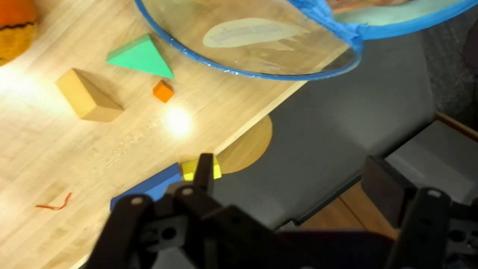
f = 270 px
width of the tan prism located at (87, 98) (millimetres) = 53
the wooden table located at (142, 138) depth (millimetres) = 529
